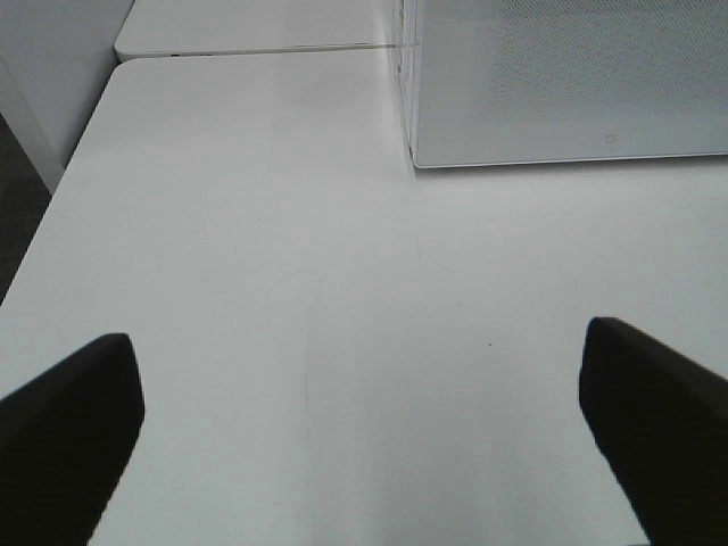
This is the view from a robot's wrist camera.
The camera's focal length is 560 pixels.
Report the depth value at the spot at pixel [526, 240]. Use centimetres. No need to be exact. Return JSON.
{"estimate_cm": 49}
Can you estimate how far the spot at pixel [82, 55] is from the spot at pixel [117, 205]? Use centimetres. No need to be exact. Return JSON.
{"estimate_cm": 22}
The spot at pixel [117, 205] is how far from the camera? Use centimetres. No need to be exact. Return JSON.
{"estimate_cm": 54}
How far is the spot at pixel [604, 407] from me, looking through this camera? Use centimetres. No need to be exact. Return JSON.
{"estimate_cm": 11}
